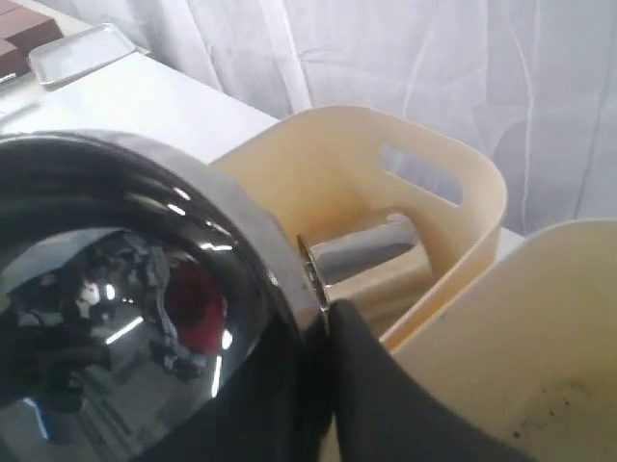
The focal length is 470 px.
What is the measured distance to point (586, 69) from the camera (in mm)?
347

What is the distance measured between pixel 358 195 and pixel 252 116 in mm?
304

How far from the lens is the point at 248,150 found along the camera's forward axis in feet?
1.120

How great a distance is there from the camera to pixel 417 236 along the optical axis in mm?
357

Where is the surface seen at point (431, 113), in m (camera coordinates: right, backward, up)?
(0.126, -0.485, 0.098)

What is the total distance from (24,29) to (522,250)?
1.142 meters

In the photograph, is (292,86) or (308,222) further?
(292,86)

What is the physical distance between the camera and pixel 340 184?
390 millimetres

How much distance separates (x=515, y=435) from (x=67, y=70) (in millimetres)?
918

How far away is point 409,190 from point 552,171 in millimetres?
149

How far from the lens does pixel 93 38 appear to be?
3.265 ft

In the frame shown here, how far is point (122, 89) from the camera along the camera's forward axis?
0.778 meters

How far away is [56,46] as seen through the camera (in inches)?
39.09

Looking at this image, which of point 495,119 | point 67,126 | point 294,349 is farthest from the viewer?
point 67,126

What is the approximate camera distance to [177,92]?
0.737m

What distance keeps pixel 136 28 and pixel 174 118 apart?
41.4 centimetres

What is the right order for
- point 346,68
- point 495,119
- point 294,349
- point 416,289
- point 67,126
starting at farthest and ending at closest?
point 67,126
point 346,68
point 495,119
point 416,289
point 294,349

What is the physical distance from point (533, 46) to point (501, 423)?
0.897 feet

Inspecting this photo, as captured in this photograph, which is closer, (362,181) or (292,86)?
(362,181)

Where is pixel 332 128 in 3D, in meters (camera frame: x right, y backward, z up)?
(0.019, -0.367, 0.062)

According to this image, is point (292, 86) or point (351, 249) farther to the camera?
point (292, 86)

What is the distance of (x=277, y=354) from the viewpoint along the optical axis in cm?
8.3

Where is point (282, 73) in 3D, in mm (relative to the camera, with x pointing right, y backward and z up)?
(-33, -651, 185)
